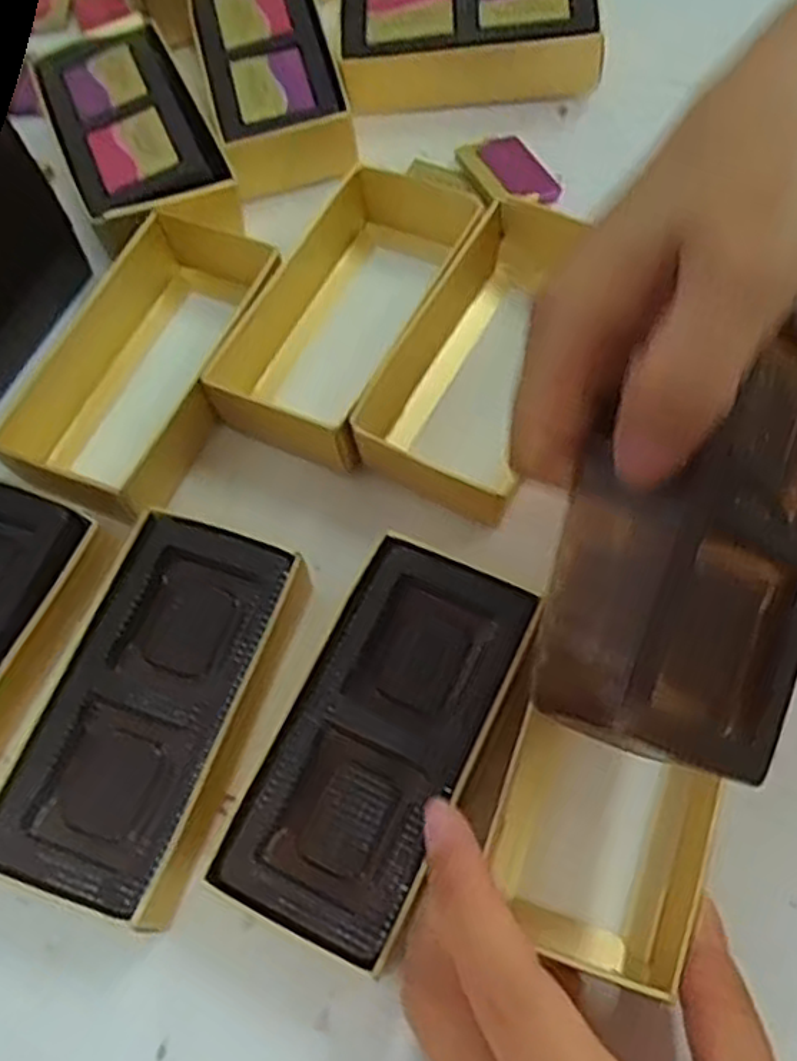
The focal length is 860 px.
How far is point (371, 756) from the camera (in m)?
0.24
